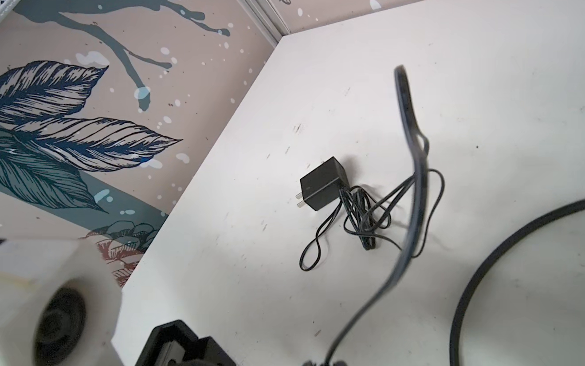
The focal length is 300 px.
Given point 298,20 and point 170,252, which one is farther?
point 298,20

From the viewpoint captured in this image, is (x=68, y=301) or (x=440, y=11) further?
(x=440, y=11)

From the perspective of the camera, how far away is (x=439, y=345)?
0.642 ft

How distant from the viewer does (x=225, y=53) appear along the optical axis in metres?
0.689

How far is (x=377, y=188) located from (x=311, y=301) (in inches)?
4.99

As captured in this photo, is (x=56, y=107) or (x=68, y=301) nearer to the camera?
(x=68, y=301)

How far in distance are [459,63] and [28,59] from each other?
2.033 ft

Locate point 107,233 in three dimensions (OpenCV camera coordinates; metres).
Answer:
(-0.352, 0.093, 0.613)

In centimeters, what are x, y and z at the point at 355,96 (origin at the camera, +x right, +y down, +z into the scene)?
(8.7, -10.8, 40.8)

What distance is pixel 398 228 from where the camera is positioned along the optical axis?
0.264 m

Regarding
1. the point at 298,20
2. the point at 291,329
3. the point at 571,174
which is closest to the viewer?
the point at 571,174

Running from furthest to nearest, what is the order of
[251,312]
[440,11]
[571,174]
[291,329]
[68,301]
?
[440,11] > [251,312] > [291,329] > [571,174] > [68,301]

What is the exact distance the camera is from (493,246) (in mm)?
205

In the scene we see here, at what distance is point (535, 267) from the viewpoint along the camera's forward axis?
181mm

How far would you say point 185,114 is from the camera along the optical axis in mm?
661

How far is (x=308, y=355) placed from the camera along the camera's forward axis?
0.260m

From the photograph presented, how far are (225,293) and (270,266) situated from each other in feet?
0.244

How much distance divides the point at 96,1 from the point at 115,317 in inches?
24.20

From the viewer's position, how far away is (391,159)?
31.1cm

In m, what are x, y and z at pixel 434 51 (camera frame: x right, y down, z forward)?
(0.171, -0.146, 0.350)

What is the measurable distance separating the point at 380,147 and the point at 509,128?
0.407 ft

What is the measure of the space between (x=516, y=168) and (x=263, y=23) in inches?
24.97

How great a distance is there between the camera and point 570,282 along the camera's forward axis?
0.544 feet
